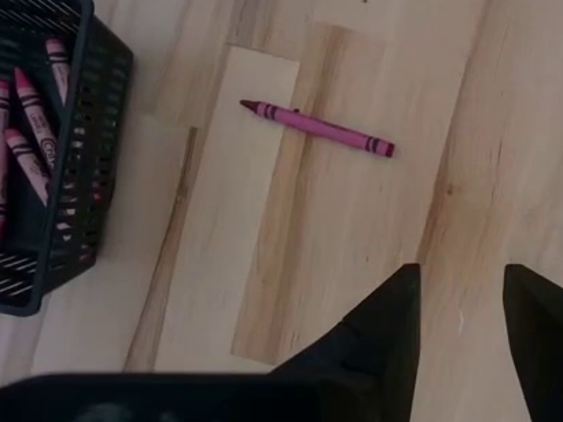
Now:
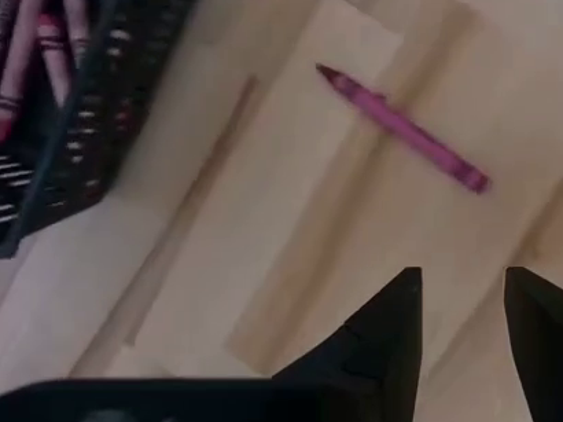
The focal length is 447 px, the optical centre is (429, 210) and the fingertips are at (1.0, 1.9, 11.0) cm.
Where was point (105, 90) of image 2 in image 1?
[79, 163]
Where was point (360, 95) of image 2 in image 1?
[279, 114]
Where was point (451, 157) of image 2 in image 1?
[361, 137]
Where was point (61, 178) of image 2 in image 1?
[58, 255]
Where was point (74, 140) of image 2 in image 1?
[66, 208]
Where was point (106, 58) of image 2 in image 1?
[75, 136]
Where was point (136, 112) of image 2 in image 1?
[106, 181]
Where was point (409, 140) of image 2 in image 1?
[327, 134]
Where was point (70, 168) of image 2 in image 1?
[64, 246]
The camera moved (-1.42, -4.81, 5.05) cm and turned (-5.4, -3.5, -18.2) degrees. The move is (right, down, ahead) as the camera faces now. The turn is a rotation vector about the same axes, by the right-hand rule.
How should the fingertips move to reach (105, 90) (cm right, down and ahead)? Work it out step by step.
Match in image 1: (79, 163)
Lens distortion: small
Without the rotation = (79, 163) rotated by (5.4, 3.5, 18.2) degrees = (150, 22)
Parallax in y = 22 − 90 = -68 px
Pixels from centre = 22 − 210 = -188 px
Depth = (focal length × move down − pixels from centre × move ahead) / parallax = (447 × (-4.81) − (-188) × 5.05) / (-68) = (-2150.07 − (-949.4)) / (-68) = -1200.67 / (-68) = 17.7 cm
Right of the camera ≈ -13.1 cm
Down from the camera ≈ -4.8 cm
From the fingertips = (right, down, depth) − fingertips = (-13.1, -4.8, 17.7) − (1.0, 1.9, 11.0) = (-14.1, -6.7, 6.7) cm
Would closing now pinch that exact spot? no
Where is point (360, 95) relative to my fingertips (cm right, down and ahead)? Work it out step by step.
Match in image 1: (279, 114)
Lens distortion: small
Without the rotation = (279, 114) rotated by (5.4, 3.5, 18.2) degrees = (349, 33)
Parallax in y = 33 − 95 = -62 px
Pixels from centre = 33 − 210 = -177 px
Depth = (focal length × move down − pixels from centre × move ahead) / parallax = (447 × (-4.81) − (-177) × 5.05) / (-62) = (-2150.07 − (-893.85)) / (-62) = -1256.22 / (-62) = 20.3 cm
Right of the camera = (x − centre x) × depth / focal length = (360 − 429) × 20.3 / 447 = -3.1 cm
Down from the camera = (y − centre y) × depth / focal length = (95 − 210) × 20.3 / 447 = -5.2 cm
From the fingertips = (right, down, depth) − fingertips = (-3.1, -5.2, 20.3) − (1.0, 1.9, 11.0) = (-4.1, -7.1, 9.3) cm
Would closing now pinch that exact spot? no
